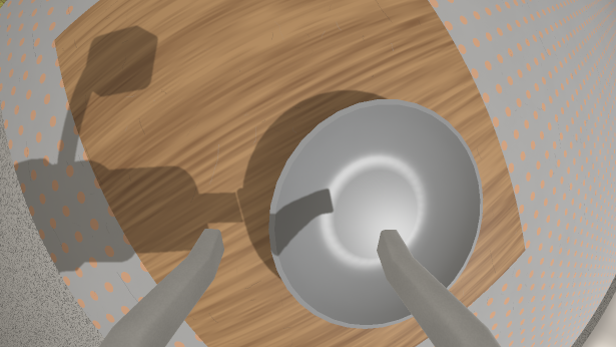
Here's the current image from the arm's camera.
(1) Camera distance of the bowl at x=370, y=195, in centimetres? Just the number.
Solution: 16.5
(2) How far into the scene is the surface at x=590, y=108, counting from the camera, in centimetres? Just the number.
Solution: 21.5
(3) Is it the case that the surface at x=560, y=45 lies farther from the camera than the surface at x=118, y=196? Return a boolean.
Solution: True
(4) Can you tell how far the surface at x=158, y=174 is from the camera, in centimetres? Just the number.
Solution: 15.0
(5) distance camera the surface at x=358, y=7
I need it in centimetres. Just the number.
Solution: 16.1
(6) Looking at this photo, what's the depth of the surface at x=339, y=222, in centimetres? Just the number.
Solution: 16.3
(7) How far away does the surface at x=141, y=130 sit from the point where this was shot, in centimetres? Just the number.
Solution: 14.7
